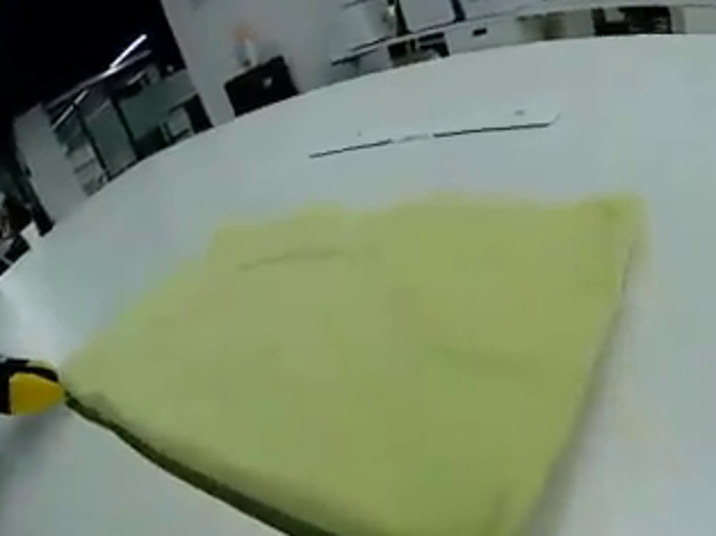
* **larger camera distance point x=249, y=137 or point x=527, y=299:** Point x=249, y=137
* **point x=710, y=126 vs point x=220, y=436 nearer:** Point x=220, y=436
* **depth of point x=657, y=96:** 37.1 centimetres
* **depth reading for point x=507, y=507:** 11.4 centimetres
* **point x=167, y=512 depth value:** 17.7 centimetres
* **Distance (point x=657, y=96, point x=220, y=436):** 44.8 centimetres
